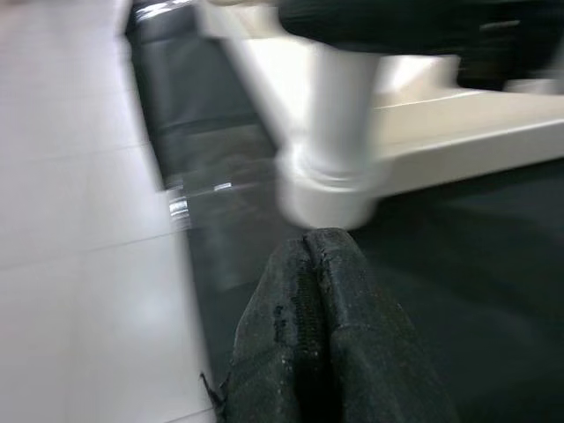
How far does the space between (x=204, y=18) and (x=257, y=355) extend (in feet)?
1.680

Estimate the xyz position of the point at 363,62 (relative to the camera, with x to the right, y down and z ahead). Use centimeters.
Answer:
(3.2, -6.5, 15.1)

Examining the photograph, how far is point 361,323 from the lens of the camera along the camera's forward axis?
6.1 cm

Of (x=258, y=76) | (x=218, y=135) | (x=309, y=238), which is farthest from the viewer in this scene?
(x=258, y=76)

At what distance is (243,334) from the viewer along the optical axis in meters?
0.069

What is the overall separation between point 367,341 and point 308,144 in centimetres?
15.3

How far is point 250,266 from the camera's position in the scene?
0.199 m

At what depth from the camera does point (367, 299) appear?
6.6 centimetres

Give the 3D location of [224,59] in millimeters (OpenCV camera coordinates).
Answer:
(-69, -170, 389)

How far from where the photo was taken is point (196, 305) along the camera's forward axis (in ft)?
0.627

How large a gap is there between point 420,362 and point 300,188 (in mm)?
161

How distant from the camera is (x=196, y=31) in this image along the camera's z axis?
443mm

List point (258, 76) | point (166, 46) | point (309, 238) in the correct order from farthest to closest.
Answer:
1. point (166, 46)
2. point (258, 76)
3. point (309, 238)

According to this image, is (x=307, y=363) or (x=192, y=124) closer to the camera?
(x=307, y=363)

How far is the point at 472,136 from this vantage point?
0.224 meters

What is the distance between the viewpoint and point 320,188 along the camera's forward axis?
20.4cm

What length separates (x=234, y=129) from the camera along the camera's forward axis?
296mm

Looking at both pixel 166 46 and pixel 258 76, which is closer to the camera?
pixel 258 76

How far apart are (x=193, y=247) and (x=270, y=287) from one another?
14.8 cm

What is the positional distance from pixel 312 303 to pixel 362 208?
153 mm

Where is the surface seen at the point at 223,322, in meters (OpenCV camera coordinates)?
(-0.032, 0.054, 0.178)

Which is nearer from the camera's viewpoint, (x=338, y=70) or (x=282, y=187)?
(x=338, y=70)
